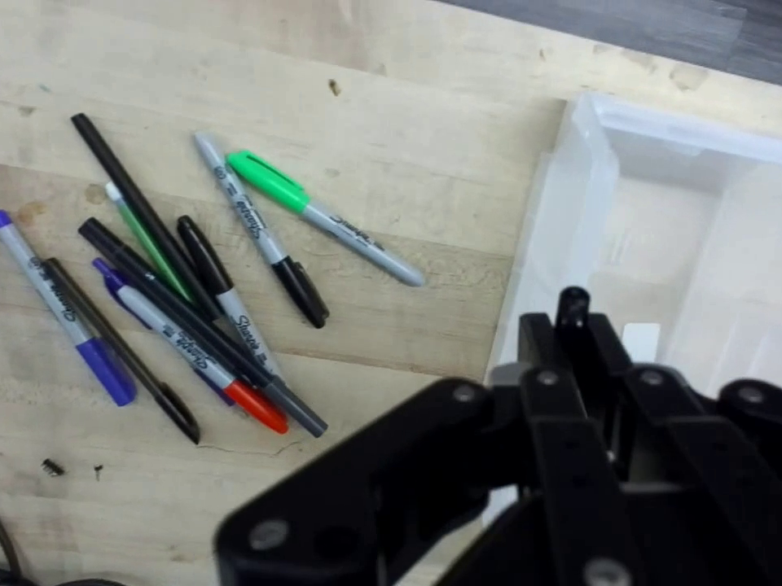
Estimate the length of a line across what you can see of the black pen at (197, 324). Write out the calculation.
Actual span ≈ 19.0 cm
Endpoints: (81, 224), (323, 433)
Span in pixels = sqrt((323 - 81)^2 + (433 - 224)^2) = 320 px
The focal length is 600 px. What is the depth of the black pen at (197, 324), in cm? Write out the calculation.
Depth = focal length * actual span / span in pixels = 600 * 19.0 / 320 = 35.6 cm
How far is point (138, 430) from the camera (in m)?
0.41
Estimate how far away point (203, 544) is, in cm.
44.5
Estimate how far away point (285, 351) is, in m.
0.40
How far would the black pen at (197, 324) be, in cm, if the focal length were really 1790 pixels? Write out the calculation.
Depth = focal length * actual span / span in pixels = 1790 * 19.0 / 320 = 106.3 cm
